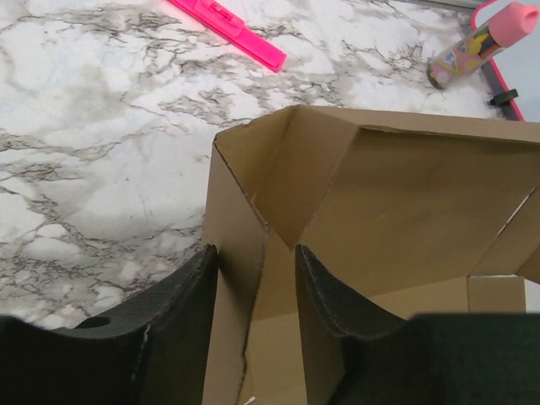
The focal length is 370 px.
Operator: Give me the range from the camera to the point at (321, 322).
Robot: 74 mm.
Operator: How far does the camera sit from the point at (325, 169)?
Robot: 154 mm.
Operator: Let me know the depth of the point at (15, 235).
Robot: 253 mm.
